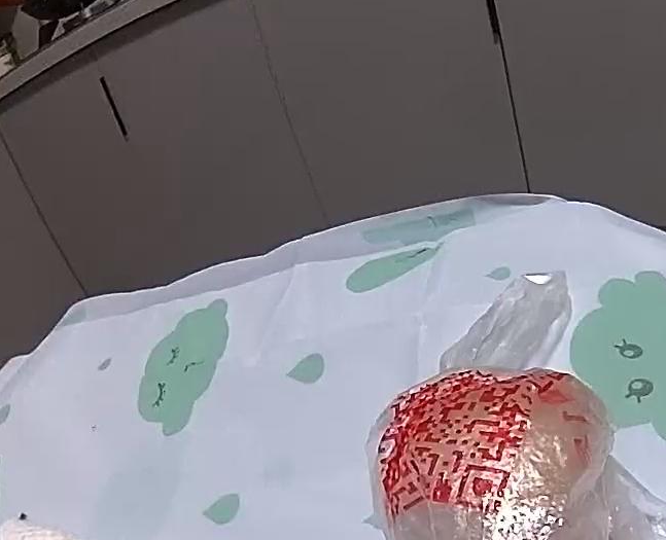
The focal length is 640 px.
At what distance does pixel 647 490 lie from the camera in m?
0.132

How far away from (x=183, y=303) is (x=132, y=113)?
3.886 ft

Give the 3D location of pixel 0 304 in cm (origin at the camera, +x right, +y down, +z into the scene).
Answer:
(-86.4, 3.2, 148.2)

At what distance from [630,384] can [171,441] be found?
16.2 centimetres

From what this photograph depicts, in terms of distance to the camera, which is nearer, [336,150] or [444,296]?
[444,296]

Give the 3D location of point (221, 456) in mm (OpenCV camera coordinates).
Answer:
(-40, 61, 210)

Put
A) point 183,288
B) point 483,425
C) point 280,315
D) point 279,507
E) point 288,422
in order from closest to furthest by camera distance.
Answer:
point 483,425 < point 279,507 < point 288,422 < point 280,315 < point 183,288

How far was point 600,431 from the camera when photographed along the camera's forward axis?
0.109m

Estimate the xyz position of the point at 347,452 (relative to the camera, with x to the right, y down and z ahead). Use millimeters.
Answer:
(4, 54, 188)

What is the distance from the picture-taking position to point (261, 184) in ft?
4.485

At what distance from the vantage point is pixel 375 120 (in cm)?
119.9

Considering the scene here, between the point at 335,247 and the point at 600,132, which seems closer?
the point at 335,247

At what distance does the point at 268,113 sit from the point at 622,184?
0.699 m

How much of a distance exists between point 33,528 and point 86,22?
1.341m

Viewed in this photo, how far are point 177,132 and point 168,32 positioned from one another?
228 mm

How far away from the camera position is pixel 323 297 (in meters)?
0.258

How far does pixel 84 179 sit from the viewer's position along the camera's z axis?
151.2cm

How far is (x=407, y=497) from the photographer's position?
0.114 metres

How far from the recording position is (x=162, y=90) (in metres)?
1.304

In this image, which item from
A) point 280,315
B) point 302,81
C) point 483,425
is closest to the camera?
point 483,425

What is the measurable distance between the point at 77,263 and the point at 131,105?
1.767 feet

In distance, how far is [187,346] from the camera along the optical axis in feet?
0.893

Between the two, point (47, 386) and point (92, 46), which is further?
point (92, 46)
